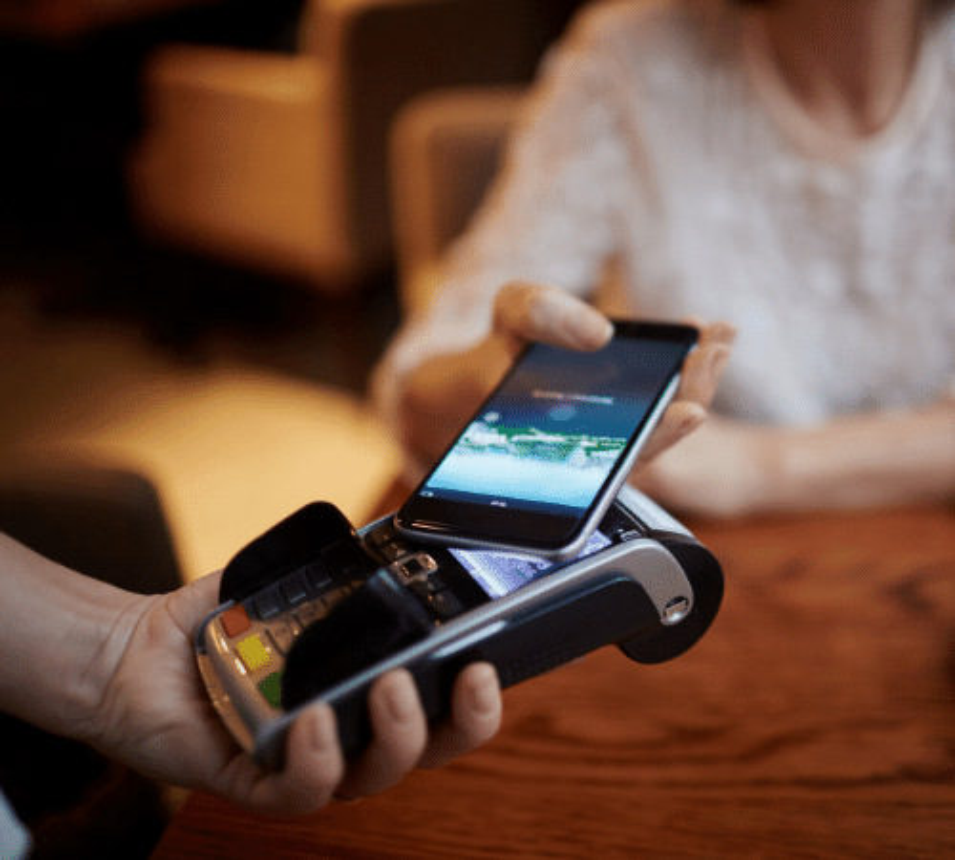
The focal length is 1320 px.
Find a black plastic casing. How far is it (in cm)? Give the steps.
Position in the image: (499, 633)
Edges: (201, 652), (721, 583)
Size in the image = sqrt((721 - 201)^2 + (652 - 583)^2) = 525 px
Actual size ≈ 16.5 cm
Depth = focal length * actual size / size in the image = 1320 * 16.5 / 525 = 41.5 cm
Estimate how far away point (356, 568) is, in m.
0.429
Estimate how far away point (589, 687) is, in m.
0.507
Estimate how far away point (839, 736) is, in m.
0.480
